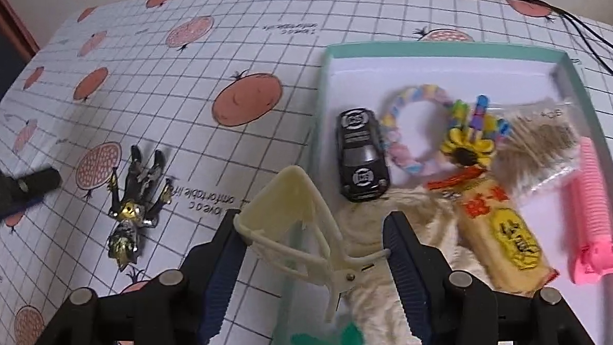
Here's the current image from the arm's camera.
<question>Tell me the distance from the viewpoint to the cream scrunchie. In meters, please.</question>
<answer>~0.140 meters.</answer>
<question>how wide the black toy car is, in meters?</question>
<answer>~0.030 meters.</answer>
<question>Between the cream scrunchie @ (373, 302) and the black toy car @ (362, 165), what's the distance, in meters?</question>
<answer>~0.086 meters.</answer>
